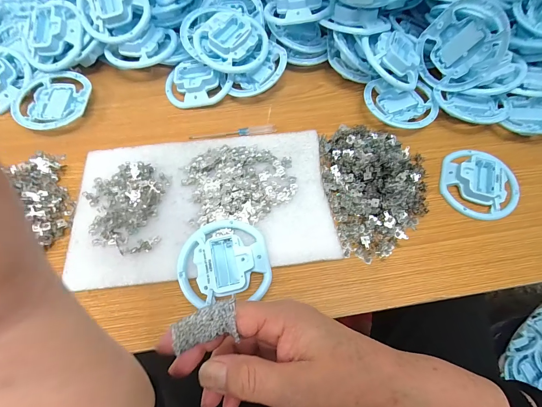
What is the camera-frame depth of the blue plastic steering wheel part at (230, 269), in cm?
32.1
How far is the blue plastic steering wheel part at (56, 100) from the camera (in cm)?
41.5
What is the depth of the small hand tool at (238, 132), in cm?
40.5
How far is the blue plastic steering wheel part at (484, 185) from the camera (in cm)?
37.1
